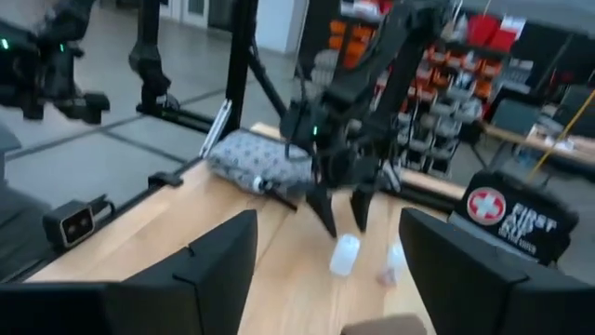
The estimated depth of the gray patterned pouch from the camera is 595 mm.
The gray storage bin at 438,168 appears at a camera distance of 2294 mm.
